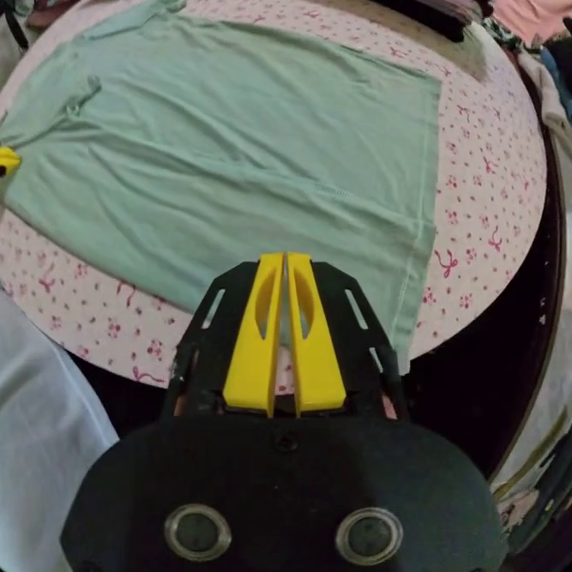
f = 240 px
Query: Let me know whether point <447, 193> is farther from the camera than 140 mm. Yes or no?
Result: Yes.
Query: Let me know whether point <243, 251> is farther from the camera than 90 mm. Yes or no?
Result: Yes.
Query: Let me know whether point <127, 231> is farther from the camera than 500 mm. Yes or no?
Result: No.
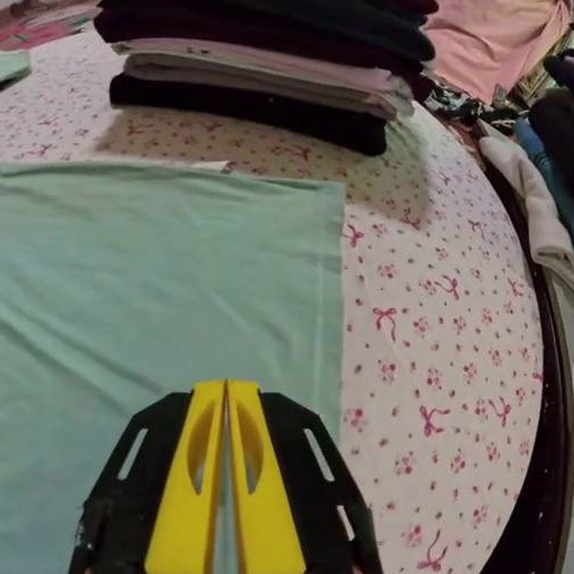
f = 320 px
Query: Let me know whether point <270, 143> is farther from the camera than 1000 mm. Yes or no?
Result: No.
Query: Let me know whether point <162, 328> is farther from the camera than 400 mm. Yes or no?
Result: No.
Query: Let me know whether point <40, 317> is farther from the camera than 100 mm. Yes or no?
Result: Yes.
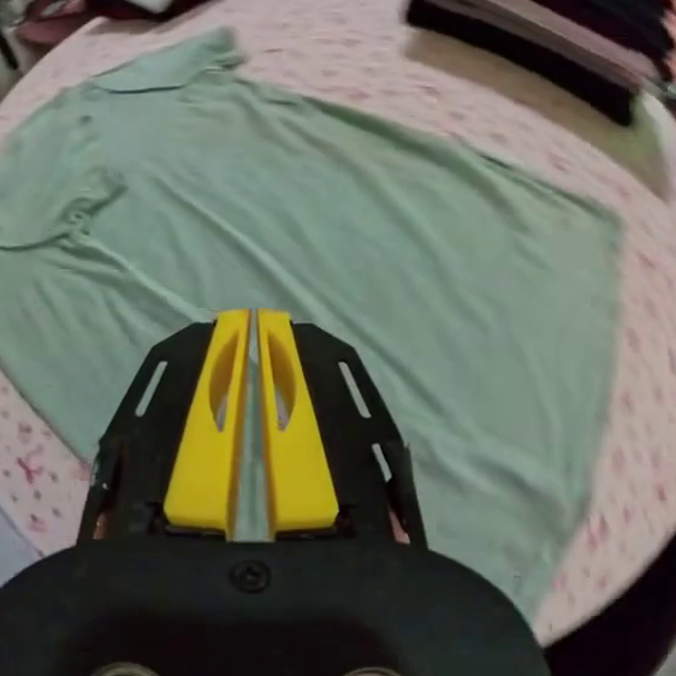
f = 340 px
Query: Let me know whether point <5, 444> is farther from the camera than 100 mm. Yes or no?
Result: Yes.
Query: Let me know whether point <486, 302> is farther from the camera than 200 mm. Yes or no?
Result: Yes.
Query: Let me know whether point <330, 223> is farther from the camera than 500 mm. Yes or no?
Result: No.
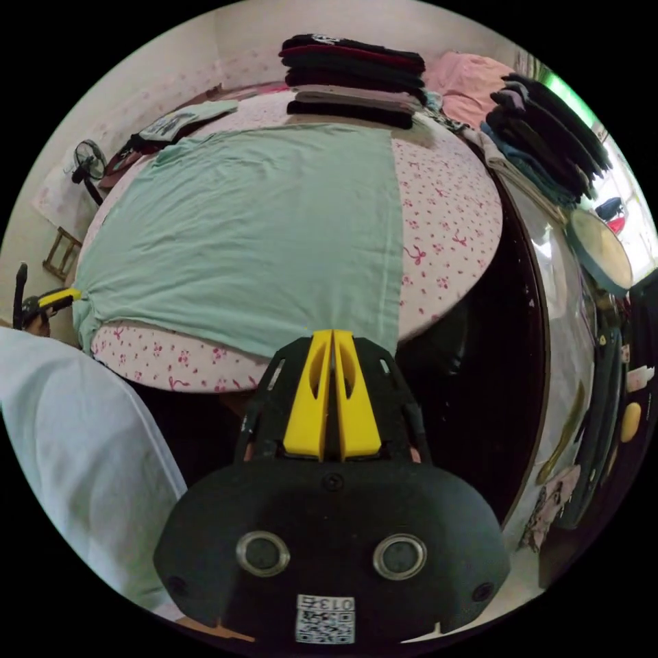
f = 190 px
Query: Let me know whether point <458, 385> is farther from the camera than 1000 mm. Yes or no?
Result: No.
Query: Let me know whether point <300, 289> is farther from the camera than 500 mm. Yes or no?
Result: No.
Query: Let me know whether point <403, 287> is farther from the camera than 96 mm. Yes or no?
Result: Yes.
